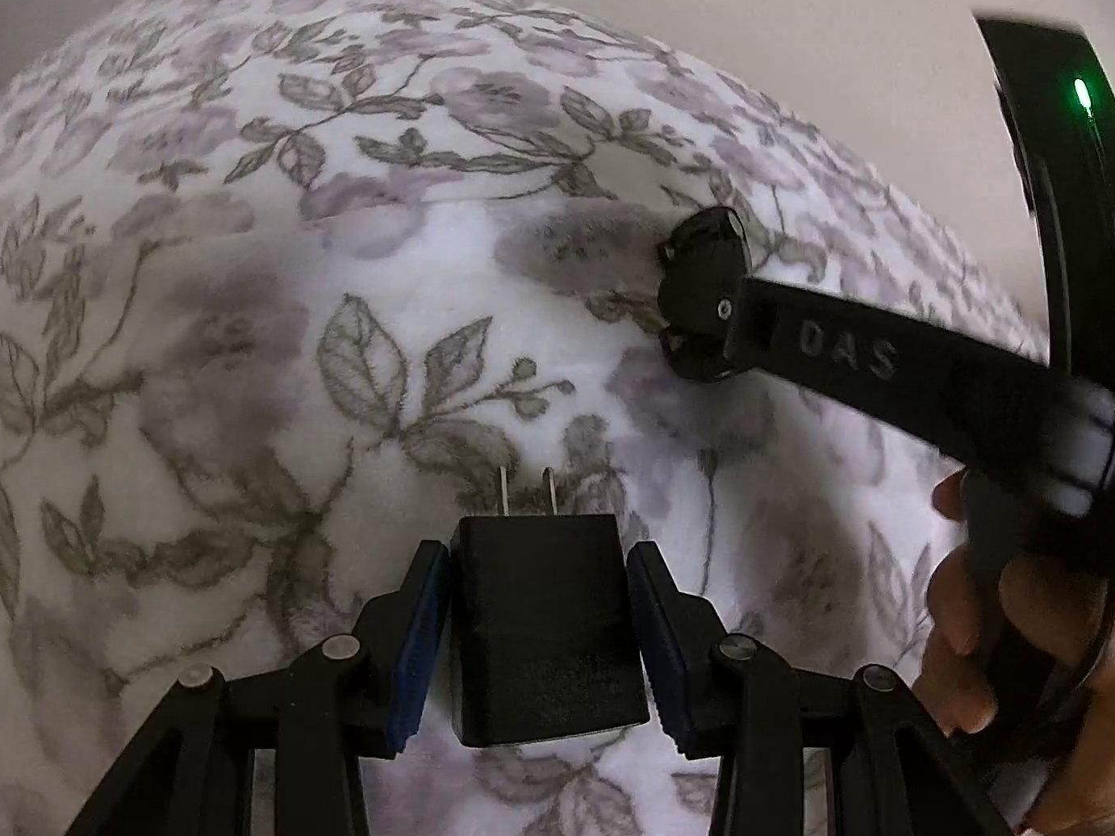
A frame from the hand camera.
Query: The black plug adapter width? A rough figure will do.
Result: About 4 centimeters
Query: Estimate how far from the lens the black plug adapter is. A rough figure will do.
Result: About 10 centimeters
